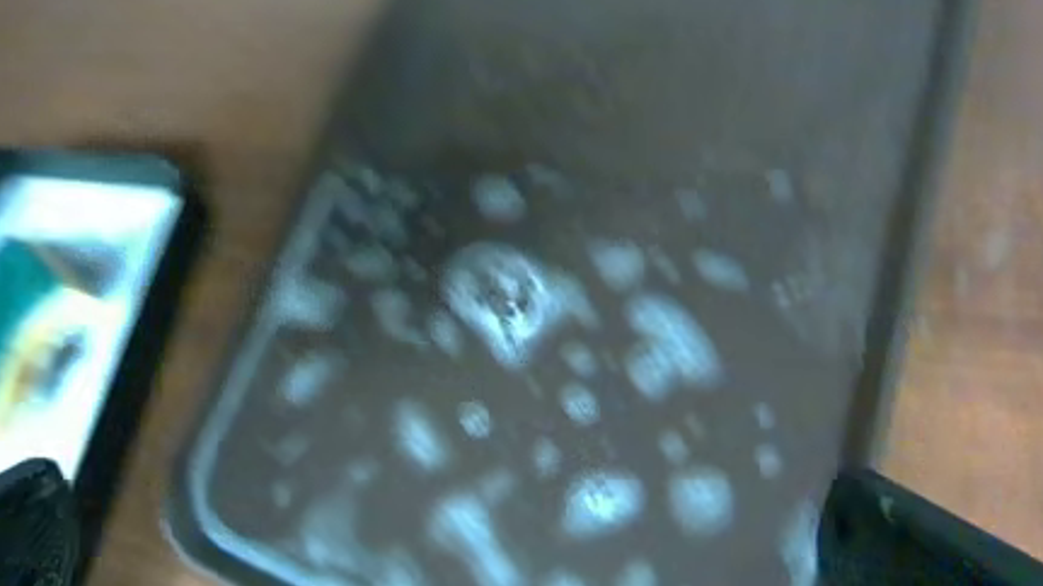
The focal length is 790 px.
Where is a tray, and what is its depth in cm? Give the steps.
Pixel: (644, 122)
Opposite edges: (303, 199), (895, 332)
Apparent size = sqrt((895 - 303)**2 + (332 - 199)**2) = 607 px
True size ~ 29.7 cm
Distance = focal length * true size / apparent size = 790 * 29.7 / 607 = 38.7 cm
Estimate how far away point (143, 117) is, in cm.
52.2
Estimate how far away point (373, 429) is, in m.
0.373
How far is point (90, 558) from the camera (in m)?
0.390
